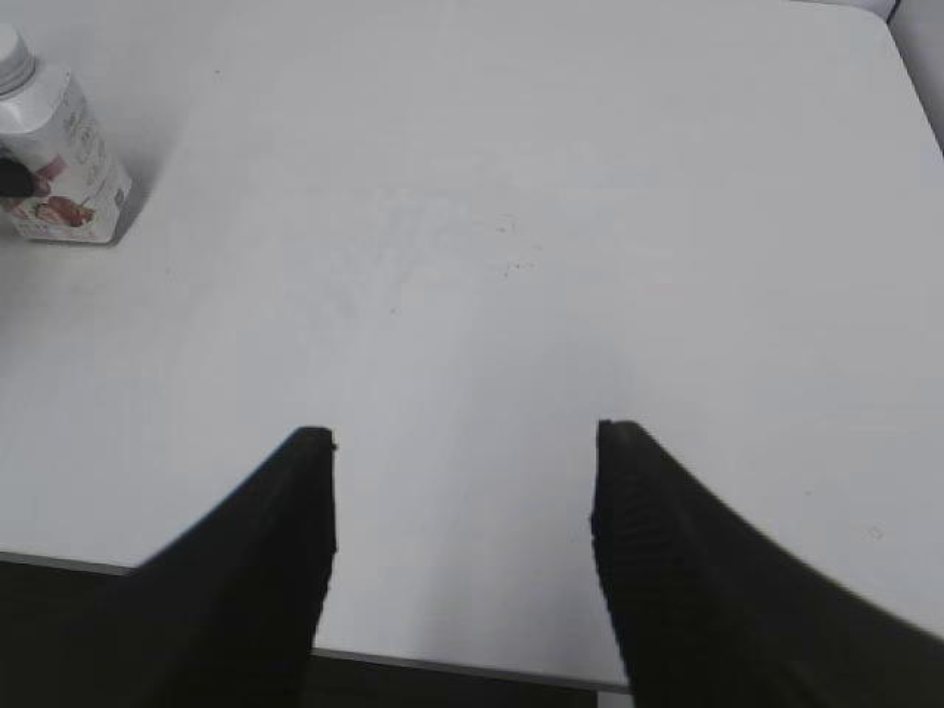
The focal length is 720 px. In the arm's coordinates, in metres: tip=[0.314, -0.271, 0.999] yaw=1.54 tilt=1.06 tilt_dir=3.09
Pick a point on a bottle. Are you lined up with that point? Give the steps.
Bottle: at (62, 157)
Where the gripper would land if it went straight down: below the picture
Gap right in the picture: about -0.203 m
Gap up in the picture: about 0.253 m
Picture right, in the arm's axes = (cos(yaw), sin(yaw)) = (cos(1.54), sin(1.54)) = (0.031, 1.000)
Picture up, in the arm's axes = (-sin(yaw), cos(yaw)) = (-1.000, 0.031)
Move = gap right * picture right + gap up * picture up = -0.203 * (0.031, 1.000) + 0.253 * (-1.000, 0.031) = (-0.259, -0.195) m
Target = tip + move = (0.314, -0.271) + (-0.259, -0.195) = (0.055, -0.466) m
Distance to move = sqrt((-0.259)^2 + (-0.195)^2) = 0.324 m
Lined up (within 0.02 m)? 0.324 >= 0.02, so no
